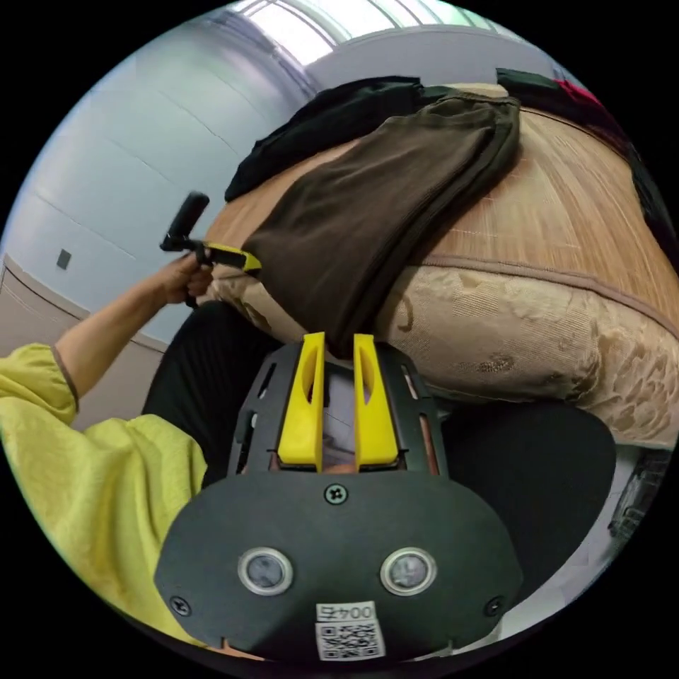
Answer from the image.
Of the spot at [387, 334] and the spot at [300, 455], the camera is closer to the spot at [300, 455].
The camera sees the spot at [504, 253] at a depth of 131 mm.
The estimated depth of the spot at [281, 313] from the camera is 314 mm.
